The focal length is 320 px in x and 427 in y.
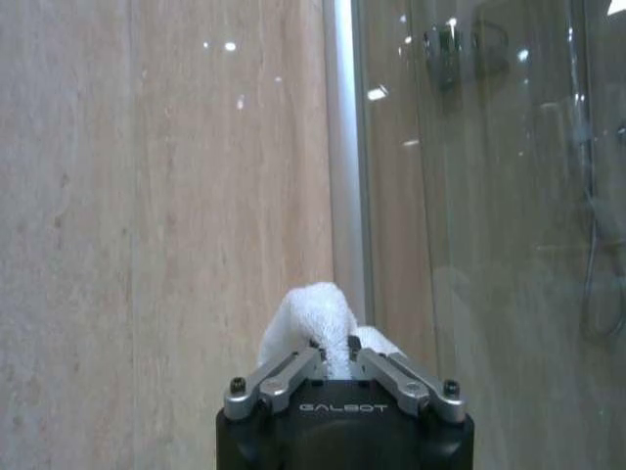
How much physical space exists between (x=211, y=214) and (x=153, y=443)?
0.130m

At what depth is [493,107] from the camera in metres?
0.363

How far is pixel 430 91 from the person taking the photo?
1.303 ft

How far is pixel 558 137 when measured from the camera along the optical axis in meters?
0.335

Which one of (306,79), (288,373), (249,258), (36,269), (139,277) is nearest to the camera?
(288,373)

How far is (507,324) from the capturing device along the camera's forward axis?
350mm

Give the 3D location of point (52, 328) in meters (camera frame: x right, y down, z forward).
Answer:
(-0.143, 0.036, 0.174)

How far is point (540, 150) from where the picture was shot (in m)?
0.342

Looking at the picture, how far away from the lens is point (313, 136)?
39.8 cm

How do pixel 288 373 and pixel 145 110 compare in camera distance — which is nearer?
pixel 288 373

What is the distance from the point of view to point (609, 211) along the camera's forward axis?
1.022 ft

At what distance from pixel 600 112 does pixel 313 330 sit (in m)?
0.343

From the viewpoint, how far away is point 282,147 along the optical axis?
13.58 inches

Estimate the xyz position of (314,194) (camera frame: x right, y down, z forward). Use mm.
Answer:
(-2, -41, 392)

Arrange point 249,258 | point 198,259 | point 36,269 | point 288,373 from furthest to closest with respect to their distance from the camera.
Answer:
point 249,258, point 198,259, point 36,269, point 288,373

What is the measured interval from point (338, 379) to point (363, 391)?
15 mm

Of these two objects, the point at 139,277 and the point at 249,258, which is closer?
the point at 139,277

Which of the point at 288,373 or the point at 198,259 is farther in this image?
the point at 198,259

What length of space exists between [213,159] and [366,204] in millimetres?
217

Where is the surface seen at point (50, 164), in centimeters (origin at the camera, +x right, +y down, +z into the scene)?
(-14.8, -3.1, 17.7)

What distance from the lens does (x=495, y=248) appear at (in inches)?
14.10

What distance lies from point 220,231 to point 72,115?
11.5 cm

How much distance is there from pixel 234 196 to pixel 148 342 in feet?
0.374
